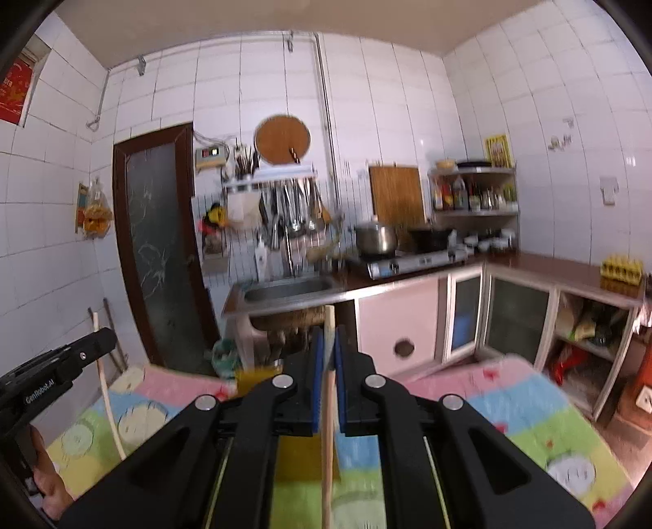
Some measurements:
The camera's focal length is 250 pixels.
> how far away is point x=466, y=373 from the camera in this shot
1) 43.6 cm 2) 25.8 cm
1
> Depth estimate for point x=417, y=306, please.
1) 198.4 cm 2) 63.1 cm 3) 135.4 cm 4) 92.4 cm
3
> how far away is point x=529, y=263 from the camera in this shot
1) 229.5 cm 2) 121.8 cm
2
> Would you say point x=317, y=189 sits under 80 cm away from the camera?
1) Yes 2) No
2
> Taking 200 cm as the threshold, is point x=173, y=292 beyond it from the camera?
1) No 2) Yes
1
